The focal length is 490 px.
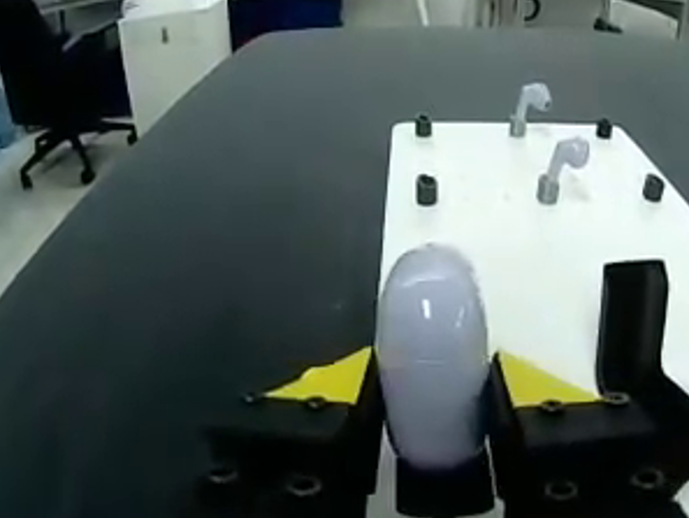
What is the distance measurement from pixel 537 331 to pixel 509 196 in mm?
92

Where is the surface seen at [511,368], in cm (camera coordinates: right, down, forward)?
(3.6, 2.5, 10.3)

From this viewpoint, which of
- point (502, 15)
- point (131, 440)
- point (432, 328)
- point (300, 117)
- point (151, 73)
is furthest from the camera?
point (502, 15)

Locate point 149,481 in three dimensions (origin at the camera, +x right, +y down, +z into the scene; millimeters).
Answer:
(-65, 73, 137)

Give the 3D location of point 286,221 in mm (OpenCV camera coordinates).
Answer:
(-29, -18, 247)

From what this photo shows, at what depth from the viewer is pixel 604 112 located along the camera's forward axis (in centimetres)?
33.6

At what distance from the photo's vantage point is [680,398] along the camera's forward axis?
4.20 inches

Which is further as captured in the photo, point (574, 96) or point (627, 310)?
point (574, 96)

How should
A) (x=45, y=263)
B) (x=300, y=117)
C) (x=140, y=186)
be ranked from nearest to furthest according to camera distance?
1. (x=45, y=263)
2. (x=140, y=186)
3. (x=300, y=117)

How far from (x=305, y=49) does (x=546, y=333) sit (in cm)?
47.0

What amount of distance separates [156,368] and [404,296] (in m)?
0.120

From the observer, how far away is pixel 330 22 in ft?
8.479

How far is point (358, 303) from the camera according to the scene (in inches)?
7.76

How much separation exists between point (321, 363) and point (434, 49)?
439 millimetres

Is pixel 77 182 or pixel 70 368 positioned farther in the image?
pixel 77 182

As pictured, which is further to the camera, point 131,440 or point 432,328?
point 131,440

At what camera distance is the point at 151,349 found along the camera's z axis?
7.23 inches

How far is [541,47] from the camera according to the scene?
50.6 centimetres

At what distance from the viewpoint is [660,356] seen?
12.2 cm

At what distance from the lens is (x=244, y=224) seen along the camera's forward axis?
0.814 feet

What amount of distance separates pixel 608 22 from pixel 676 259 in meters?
3.192

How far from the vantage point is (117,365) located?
17.7 centimetres

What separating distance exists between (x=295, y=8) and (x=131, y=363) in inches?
106.93
